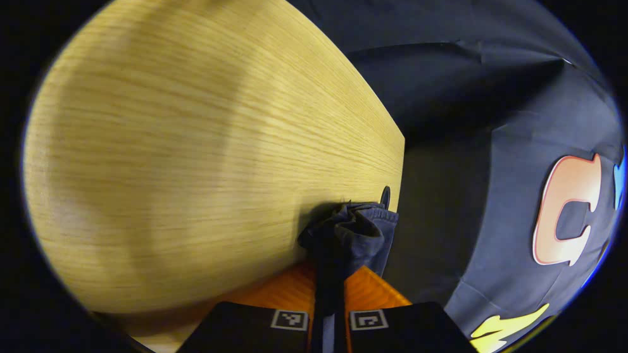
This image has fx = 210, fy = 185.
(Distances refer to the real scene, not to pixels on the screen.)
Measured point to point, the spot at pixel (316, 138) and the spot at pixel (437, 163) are 340 millimetres apart.
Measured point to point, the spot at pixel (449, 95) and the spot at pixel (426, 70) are 88 millimetres apart.
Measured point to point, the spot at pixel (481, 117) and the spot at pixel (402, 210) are 291 millimetres apart.
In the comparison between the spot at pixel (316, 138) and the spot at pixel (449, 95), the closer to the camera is the spot at pixel (316, 138).
